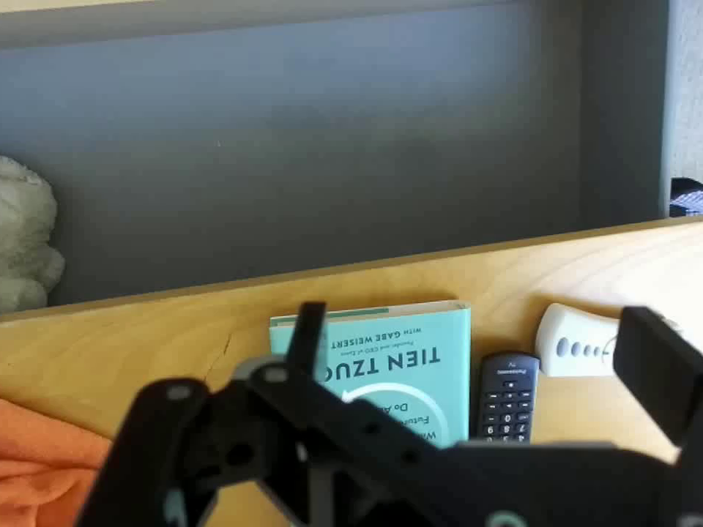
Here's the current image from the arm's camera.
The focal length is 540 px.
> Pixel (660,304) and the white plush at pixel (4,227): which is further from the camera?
the white plush at pixel (4,227)
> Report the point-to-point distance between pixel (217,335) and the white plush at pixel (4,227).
about 27.9 cm
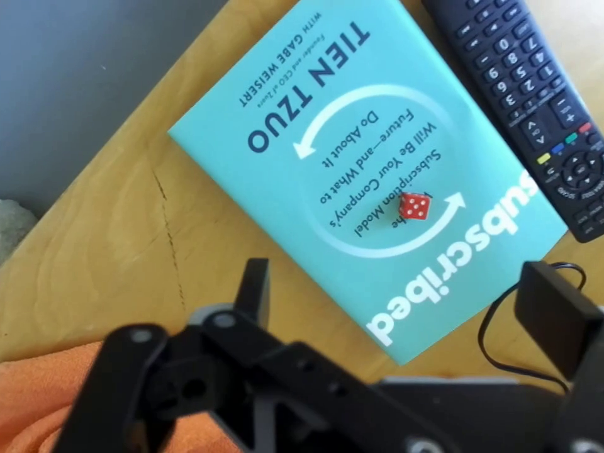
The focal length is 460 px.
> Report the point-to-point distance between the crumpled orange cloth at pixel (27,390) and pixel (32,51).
about 36.8 cm
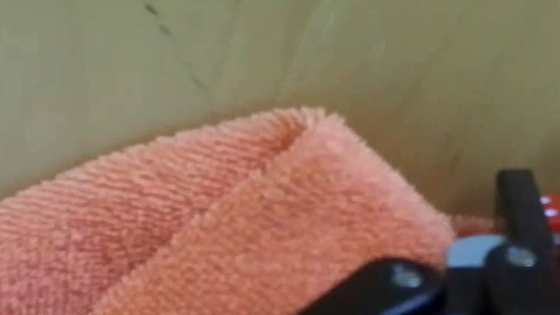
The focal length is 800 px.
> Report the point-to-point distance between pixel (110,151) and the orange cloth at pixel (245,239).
about 3.6 cm
